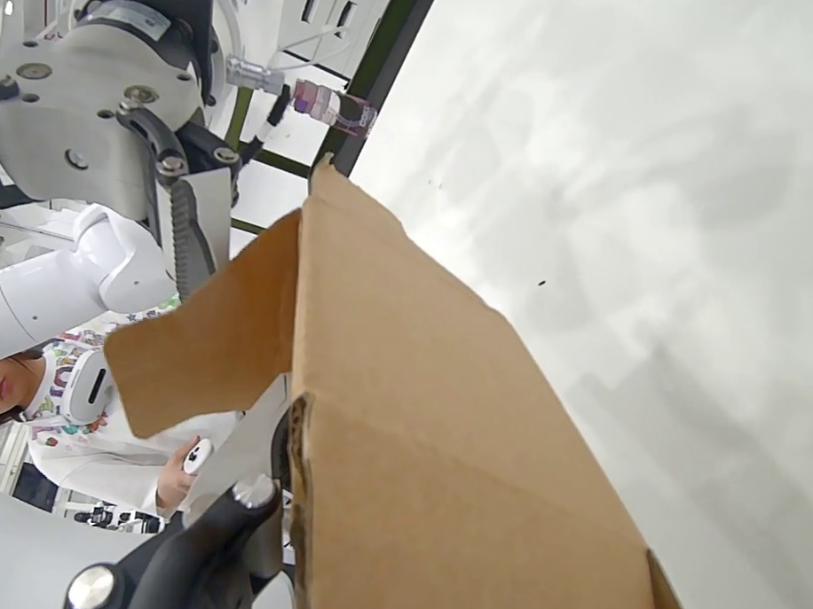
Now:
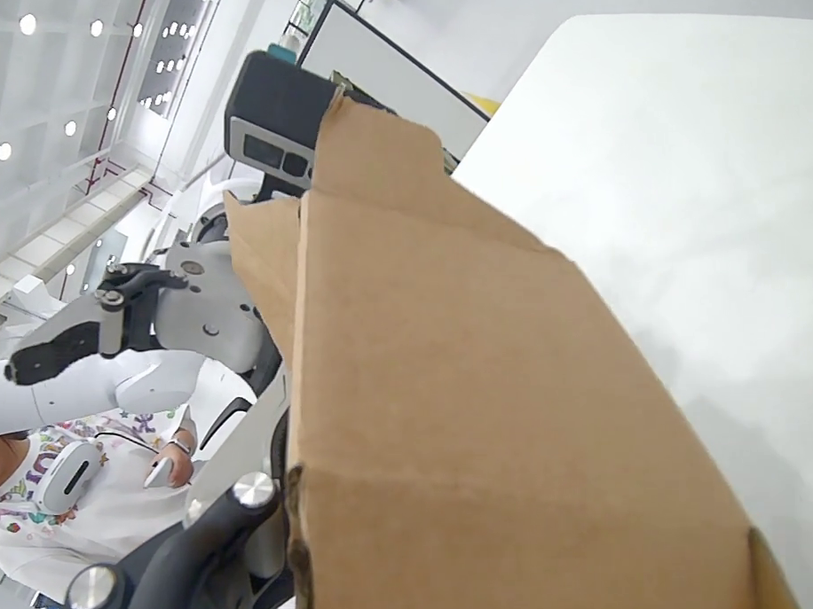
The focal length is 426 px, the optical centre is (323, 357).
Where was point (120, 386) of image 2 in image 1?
[102, 285]
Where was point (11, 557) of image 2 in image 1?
[56, 469]
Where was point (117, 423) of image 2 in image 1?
[124, 326]
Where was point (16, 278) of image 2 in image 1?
hidden
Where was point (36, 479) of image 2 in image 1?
[59, 393]
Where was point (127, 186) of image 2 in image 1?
hidden
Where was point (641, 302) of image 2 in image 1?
[751, 75]
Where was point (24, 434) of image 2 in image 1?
[34, 353]
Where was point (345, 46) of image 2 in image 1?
out of view
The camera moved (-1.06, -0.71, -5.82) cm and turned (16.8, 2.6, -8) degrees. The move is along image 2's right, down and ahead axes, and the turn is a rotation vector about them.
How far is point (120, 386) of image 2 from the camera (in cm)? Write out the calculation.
Same point in image 1: (102, 285)
Lens distortion: small
With the camera's turn undone = (102, 285) rotated by (-16.8, -2.6, 8) degrees = (84, 378)
Shift in x = 84 - 120 = -36 px
Pixels from centre = 84 - 323 = -239 px
Depth = (focal length * move right - pixels from centre * move ahead) / shift = (426 * (-1.06) - (-239) * (-5.82)) / (-36) = (-451.56 - 1390.98) / (-36) = -1842.54 / (-36) = 51.2 cm
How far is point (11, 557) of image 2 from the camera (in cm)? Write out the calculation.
Same point in image 1: (56, 469)
Lens distortion: too large to triangulate
Depth ~ 76.0 cm
